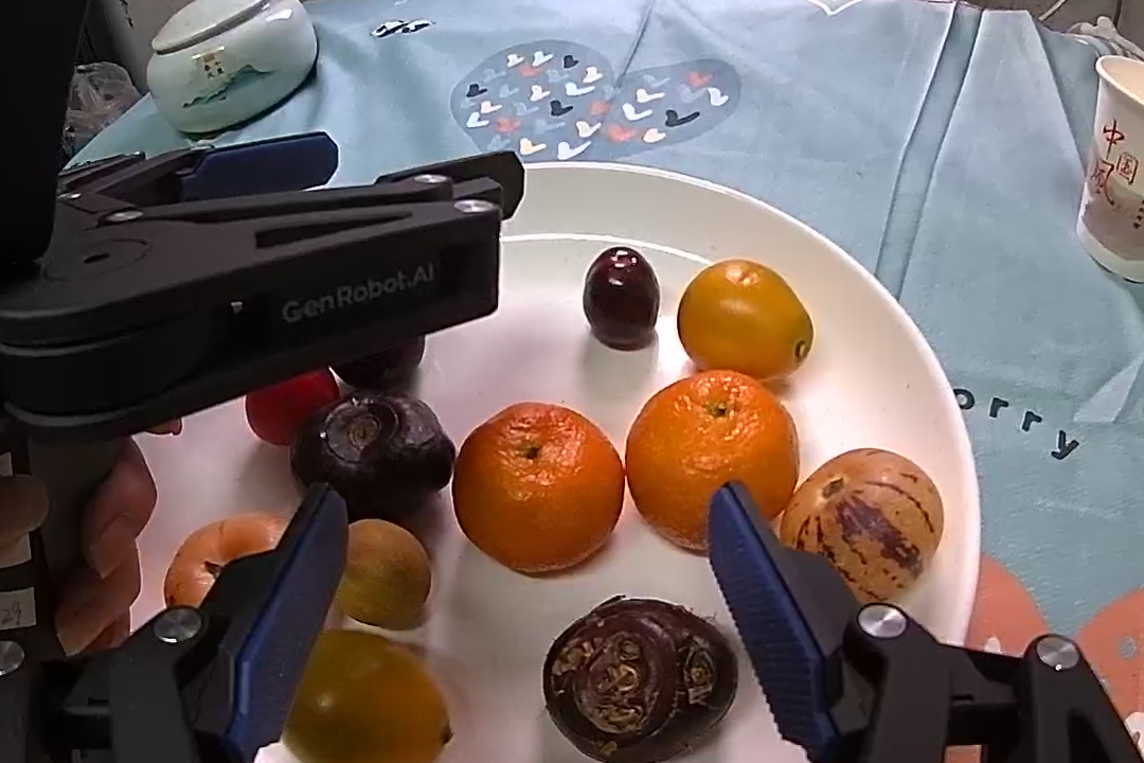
I'd like the distance from the camera to the yellow-orange citrus at (745,319). Give it in centimetres. Roughly is fine.
Answer: Around 18cm
Check which of the greenish-yellow citrus at (367,706) and the plate at (880,314) is farther from the camera.
Answer: The plate
Depth reading at the dark bulb at (639,679)? Give it in centimetres. Roughly is fine.
Answer: Around 13cm
Can you tell whether the small dark plum at (621,300) is broader than 1cm?
Answer: Yep
